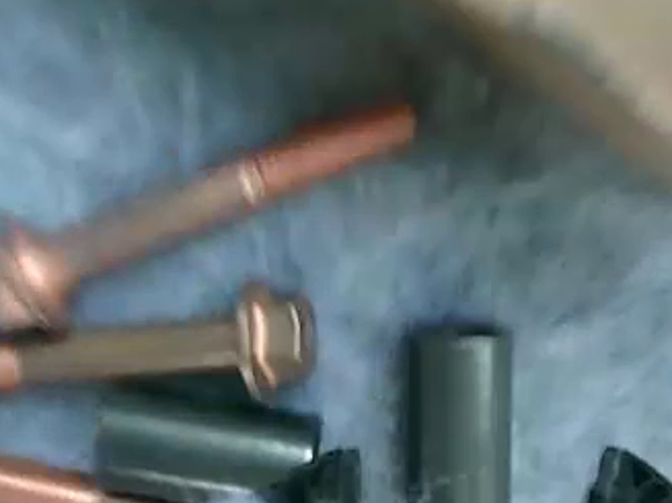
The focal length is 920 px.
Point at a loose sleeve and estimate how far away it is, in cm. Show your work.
Pixel: (461, 426)
Opposite edges: (401, 433), (510, 433)
Span in pixels = 510 - 401 = 109 px
True span ≈ 1.8 cm
Depth = focal length * true span / span in pixels = 920 * 1.8 / 109 = 15.2 cm
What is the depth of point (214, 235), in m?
0.155
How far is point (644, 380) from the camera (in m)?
0.159
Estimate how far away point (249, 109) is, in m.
0.153
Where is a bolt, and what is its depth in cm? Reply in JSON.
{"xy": [27, 489], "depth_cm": 15.2}
